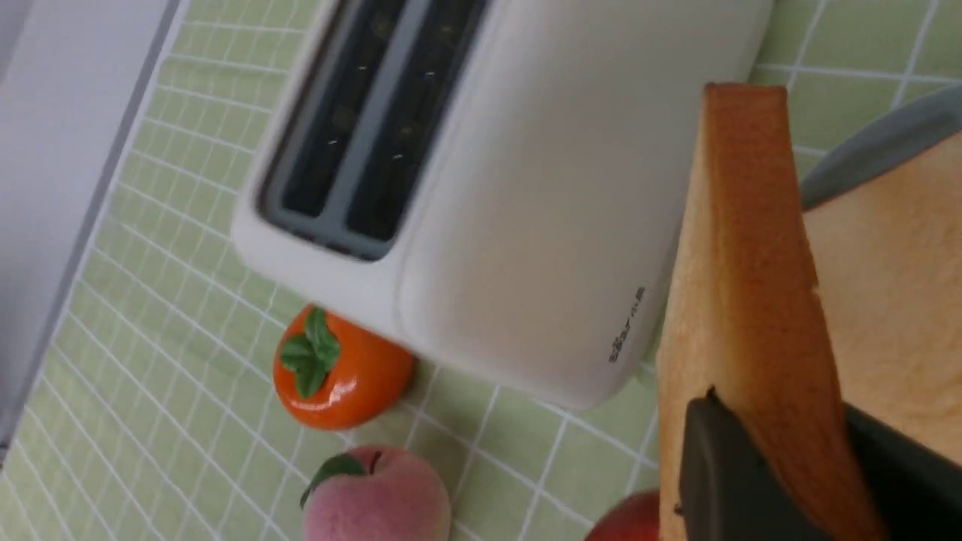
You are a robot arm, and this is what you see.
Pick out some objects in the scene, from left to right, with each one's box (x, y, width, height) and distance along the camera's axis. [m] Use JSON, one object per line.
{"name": "white toaster", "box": [232, 0, 539, 408], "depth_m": 0.217}
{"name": "orange persimmon", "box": [273, 304, 142, 127], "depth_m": 0.391}
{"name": "red apple", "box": [301, 446, 150, 95], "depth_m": 0.336}
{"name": "gray plate", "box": [801, 86, 161, 124], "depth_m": 0.284}

